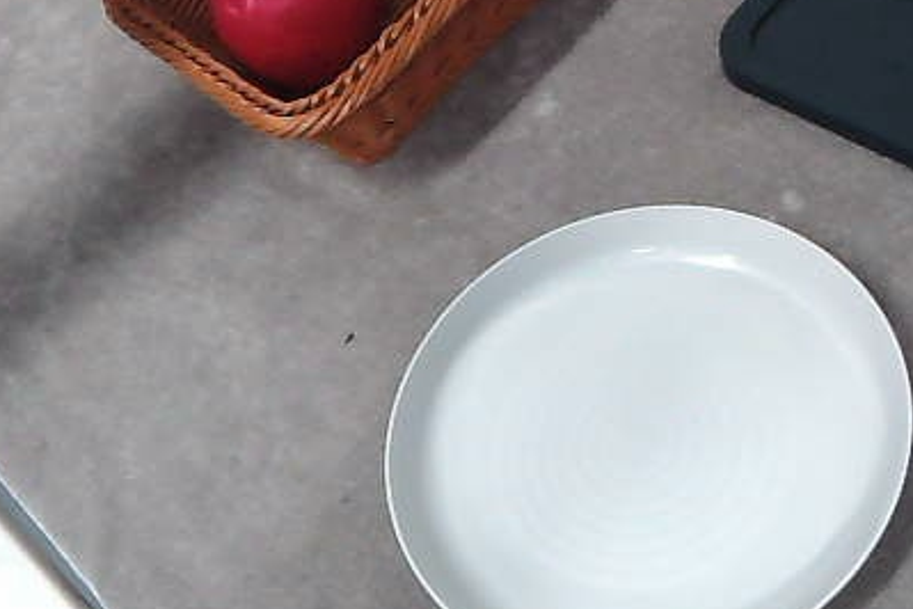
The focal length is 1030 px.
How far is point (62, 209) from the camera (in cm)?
54.9
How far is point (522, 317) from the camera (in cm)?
41.4
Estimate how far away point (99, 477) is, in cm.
46.2
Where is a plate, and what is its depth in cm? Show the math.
Position in the image: (648, 426)
Opposite edges: (384, 467), (911, 419)
Size in pixels = √((911 − 384)² + (467 − 419)²) = 529 px
Real size ≈ 18.5 cm
Depth = focal length × real size / size in pixels = 1030 × 18.5 / 529 = 36.0 cm
